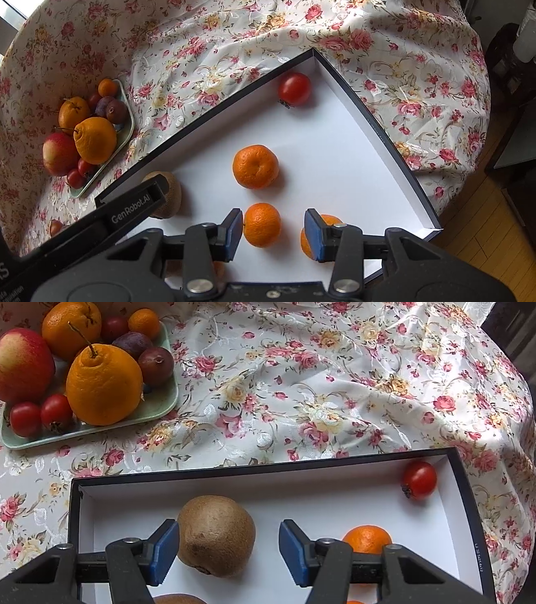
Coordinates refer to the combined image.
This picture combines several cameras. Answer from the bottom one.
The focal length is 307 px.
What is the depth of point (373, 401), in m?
0.28
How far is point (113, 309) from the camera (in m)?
0.30
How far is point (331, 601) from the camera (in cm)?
6.5
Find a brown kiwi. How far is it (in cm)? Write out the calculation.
Pixel: (217, 534)
Opposite edges: (216, 495), (216, 576)
Apparent size = 576 - 495 = 81 px
True size ≈ 5.2 cm
Depth = focal length · true size / apparent size = 307 · 5.2 / 81 = 19.7 cm
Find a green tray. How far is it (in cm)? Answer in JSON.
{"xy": [155, 405], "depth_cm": 27.6}
